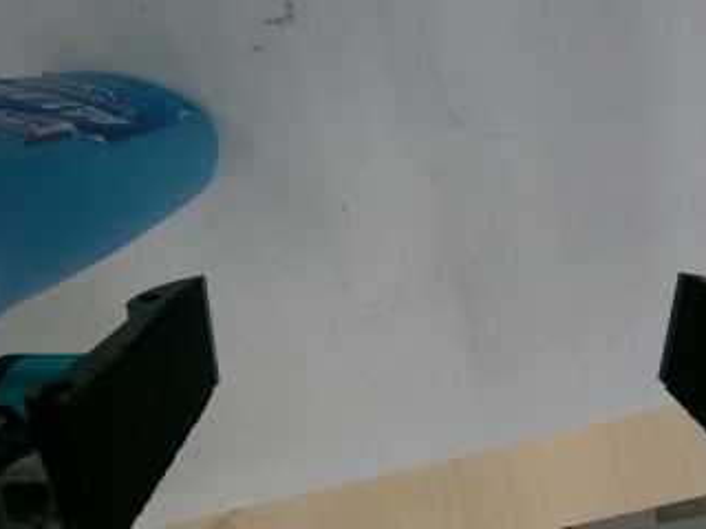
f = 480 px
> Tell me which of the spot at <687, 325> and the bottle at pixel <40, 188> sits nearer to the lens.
The spot at <687, 325>.
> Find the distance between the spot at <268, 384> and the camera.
~298 millimetres.
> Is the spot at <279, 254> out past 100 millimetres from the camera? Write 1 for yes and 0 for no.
1
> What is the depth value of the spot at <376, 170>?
~242 millimetres.
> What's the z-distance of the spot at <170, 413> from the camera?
~87 millimetres.
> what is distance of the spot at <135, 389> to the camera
~76 millimetres.
